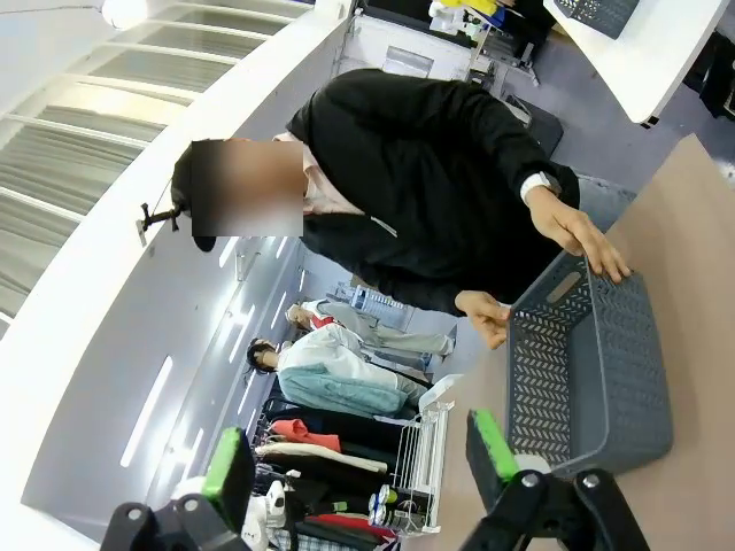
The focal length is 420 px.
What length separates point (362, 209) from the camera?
31.90 inches

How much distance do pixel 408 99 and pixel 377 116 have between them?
66 millimetres

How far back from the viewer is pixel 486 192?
0.768 m

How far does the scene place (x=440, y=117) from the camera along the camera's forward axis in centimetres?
71.5

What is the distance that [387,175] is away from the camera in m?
0.763

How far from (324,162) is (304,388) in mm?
1460

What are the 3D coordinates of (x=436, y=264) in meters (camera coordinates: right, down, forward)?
(0.154, -0.049, 0.841)

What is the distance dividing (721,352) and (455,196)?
0.543m

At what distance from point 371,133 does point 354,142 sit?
0.120 feet

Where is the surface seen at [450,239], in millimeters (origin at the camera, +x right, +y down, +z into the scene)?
(174, -96, 799)

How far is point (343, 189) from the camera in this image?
0.792 m

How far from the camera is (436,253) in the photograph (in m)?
0.822

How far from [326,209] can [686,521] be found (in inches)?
30.71

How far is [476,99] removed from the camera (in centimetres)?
70.3

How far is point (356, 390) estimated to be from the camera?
2.012 metres

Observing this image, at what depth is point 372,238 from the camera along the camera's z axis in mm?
828

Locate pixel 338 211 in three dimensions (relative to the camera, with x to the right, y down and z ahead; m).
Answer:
(-0.045, -0.151, 0.813)
